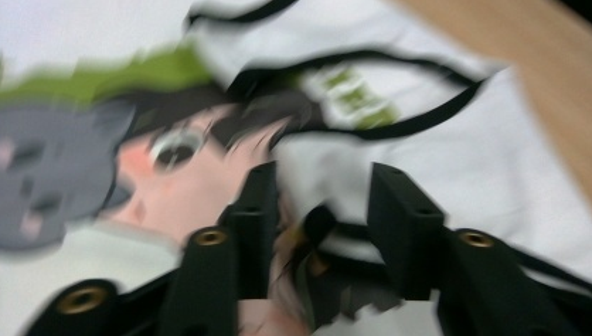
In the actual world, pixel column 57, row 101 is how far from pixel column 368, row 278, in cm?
15.5 cm
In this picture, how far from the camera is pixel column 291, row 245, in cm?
12.2 cm
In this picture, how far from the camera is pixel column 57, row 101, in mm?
135 mm
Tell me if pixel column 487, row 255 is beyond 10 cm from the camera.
no
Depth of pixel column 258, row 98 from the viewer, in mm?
160 mm
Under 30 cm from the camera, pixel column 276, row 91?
yes
